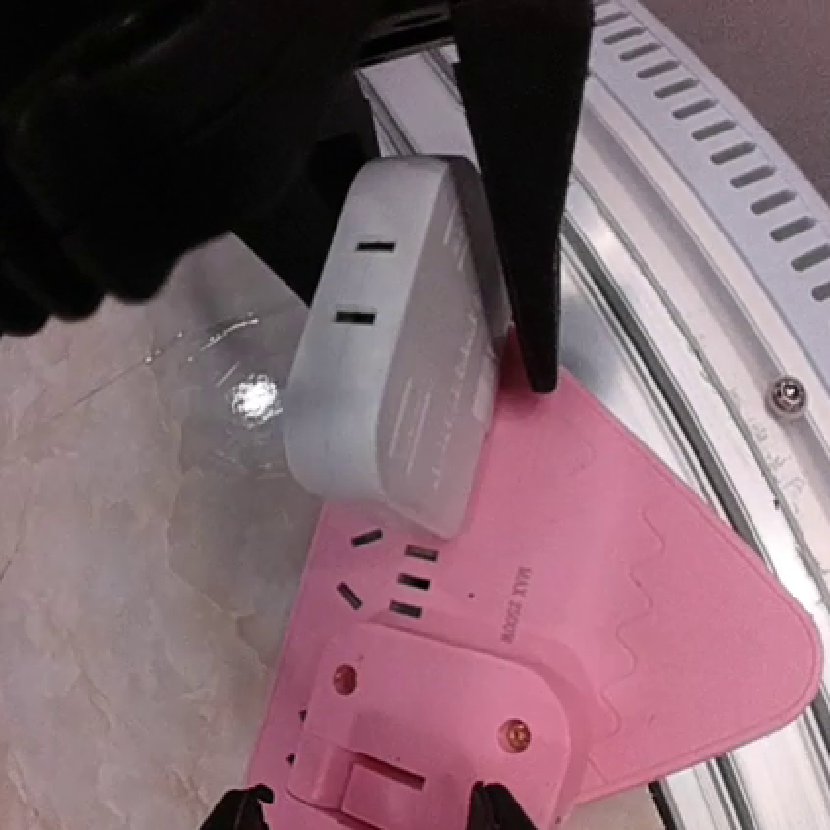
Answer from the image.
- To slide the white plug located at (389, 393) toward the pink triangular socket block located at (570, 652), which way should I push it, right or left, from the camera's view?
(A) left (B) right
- (B) right
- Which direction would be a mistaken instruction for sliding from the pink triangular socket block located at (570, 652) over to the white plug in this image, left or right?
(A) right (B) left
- (A) right
